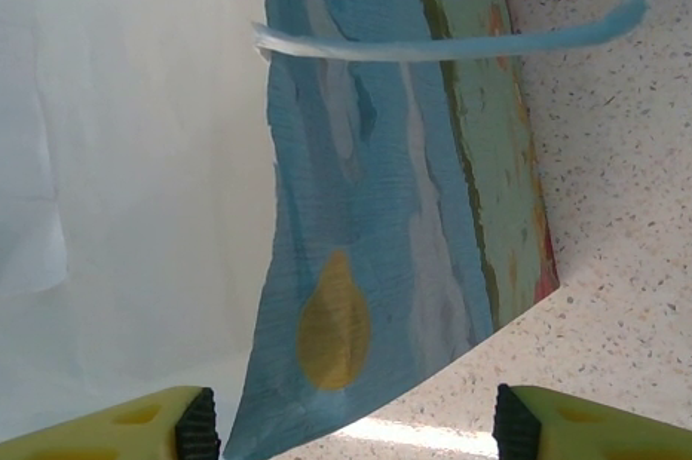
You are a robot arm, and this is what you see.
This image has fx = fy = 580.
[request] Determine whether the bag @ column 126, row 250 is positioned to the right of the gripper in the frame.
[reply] nope
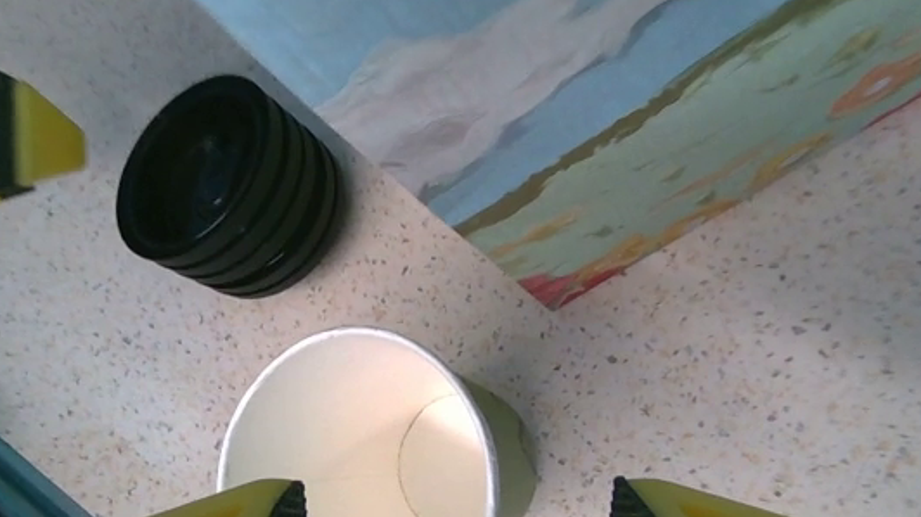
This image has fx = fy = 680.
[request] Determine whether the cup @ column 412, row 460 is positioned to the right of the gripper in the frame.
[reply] nope
